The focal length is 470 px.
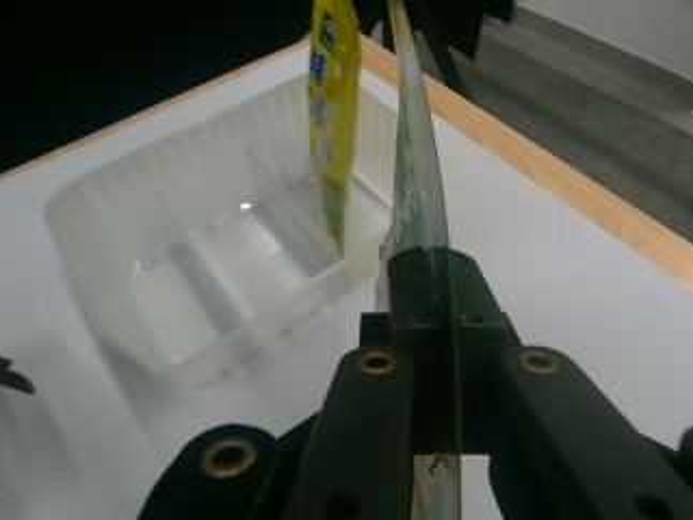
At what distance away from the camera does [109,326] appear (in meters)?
0.273

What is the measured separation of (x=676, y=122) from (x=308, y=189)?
1469mm

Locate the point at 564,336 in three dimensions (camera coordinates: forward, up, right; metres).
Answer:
(0.322, -0.055, 0.155)

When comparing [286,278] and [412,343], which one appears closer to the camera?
[412,343]

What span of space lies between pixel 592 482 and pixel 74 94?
56.47 inches

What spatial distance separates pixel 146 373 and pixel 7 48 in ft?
3.556

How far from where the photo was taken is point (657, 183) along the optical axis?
124.3cm

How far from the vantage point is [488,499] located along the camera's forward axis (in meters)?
0.268

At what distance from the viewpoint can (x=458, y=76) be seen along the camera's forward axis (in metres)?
1.456

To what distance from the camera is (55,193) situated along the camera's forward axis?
1.052 ft

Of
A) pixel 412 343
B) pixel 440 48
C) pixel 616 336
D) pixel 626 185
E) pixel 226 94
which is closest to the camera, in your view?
pixel 412 343

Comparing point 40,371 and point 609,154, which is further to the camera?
point 609,154

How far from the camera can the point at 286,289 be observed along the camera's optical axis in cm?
37.1

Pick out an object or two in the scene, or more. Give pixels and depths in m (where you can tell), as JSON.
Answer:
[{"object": "yellow pouch", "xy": [332, 107]}, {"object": "green pouch", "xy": [419, 196]}, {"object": "tray", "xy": [189, 269], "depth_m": 0.389}]

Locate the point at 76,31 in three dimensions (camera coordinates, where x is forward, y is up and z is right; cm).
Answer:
(113.2, 52.7, -61.8)

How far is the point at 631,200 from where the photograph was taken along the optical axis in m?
1.215

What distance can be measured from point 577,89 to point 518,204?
137.4 centimetres

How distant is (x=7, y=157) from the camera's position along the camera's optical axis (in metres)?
1.225
